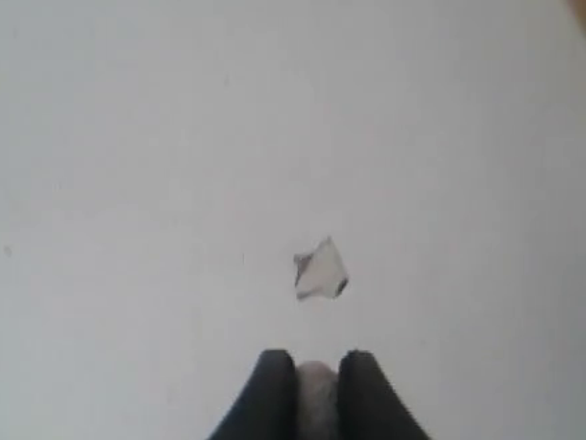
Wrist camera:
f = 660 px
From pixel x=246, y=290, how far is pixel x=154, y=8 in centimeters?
12.1 centimetres
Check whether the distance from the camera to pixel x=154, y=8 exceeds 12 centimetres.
yes
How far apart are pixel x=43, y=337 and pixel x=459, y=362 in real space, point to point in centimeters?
16.0 centimetres
